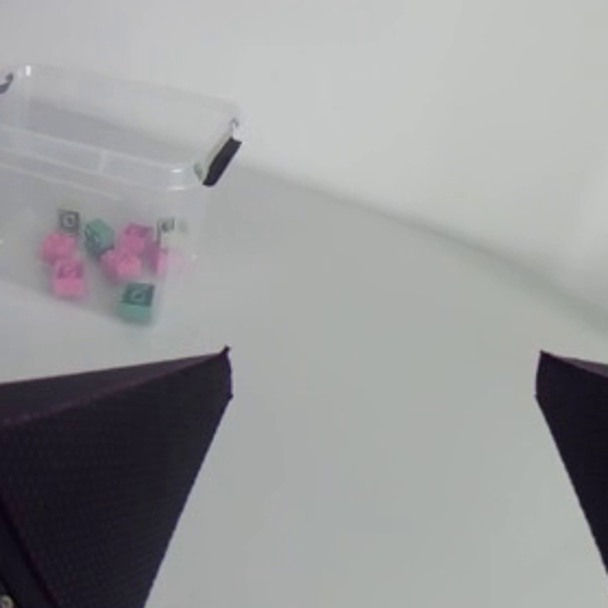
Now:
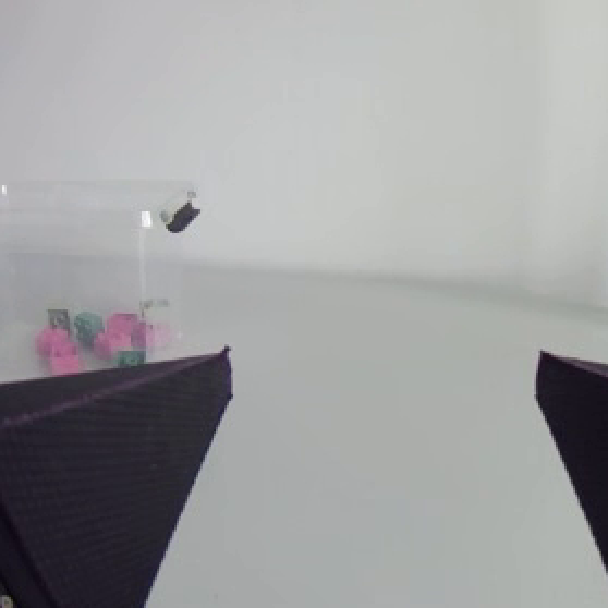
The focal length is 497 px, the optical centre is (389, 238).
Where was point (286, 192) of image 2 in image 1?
[337, 112]
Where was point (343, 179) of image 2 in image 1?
[401, 115]
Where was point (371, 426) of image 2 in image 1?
[368, 425]
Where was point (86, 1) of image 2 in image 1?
out of view
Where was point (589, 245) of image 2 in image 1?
out of view
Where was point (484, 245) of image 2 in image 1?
[525, 220]
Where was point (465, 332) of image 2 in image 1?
[481, 321]
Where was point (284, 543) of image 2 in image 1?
[264, 549]
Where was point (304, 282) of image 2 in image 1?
[333, 210]
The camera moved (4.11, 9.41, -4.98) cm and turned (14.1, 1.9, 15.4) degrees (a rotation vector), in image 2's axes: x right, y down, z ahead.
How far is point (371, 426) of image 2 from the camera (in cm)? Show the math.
Match in image 1: (368, 425)
Lens distortion: too large to triangulate
Depth by eye ≈ 40.7 cm
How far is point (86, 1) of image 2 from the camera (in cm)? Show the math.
Match in image 1: out of view, so can't triangulate
Depth by eye ≈ 69.6 cm
